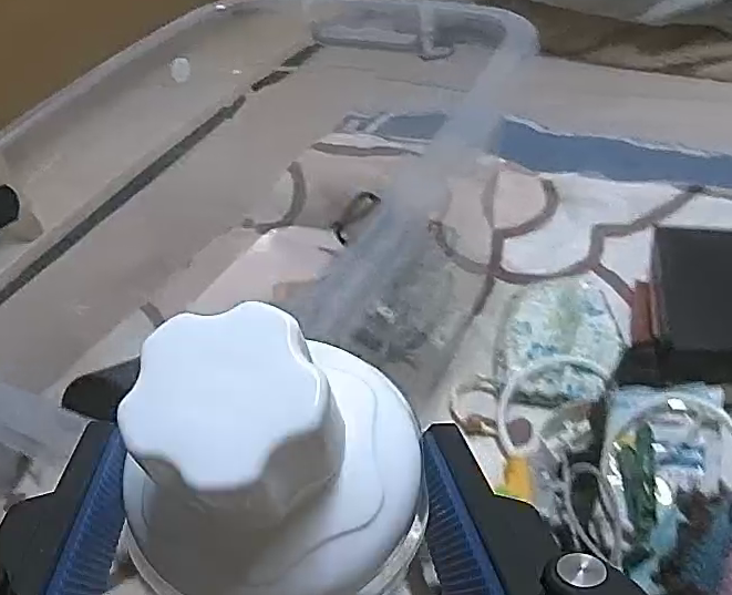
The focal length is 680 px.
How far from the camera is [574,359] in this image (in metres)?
0.414

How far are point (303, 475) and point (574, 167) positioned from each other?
21.22 inches

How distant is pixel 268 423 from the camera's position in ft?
0.273

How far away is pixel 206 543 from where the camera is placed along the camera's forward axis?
101 millimetres

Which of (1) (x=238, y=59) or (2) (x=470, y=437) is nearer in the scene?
(2) (x=470, y=437)

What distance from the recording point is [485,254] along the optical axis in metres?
0.536

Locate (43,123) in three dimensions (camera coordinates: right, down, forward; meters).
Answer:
(-0.196, -0.107, 0.377)

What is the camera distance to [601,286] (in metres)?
0.477

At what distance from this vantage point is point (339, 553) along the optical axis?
10.3cm

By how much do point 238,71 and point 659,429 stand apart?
1.300 feet

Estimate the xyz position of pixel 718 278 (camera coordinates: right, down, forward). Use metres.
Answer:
(0.217, -0.009, 0.380)

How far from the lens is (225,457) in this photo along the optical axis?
0.081 meters

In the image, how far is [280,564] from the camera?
101 millimetres

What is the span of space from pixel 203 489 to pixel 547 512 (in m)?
0.263

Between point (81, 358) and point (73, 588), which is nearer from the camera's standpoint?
point (73, 588)

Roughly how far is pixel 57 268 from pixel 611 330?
0.384 m

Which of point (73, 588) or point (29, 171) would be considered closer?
point (73, 588)

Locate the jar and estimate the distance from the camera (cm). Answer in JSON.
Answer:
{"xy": [269, 500], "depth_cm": 9.0}
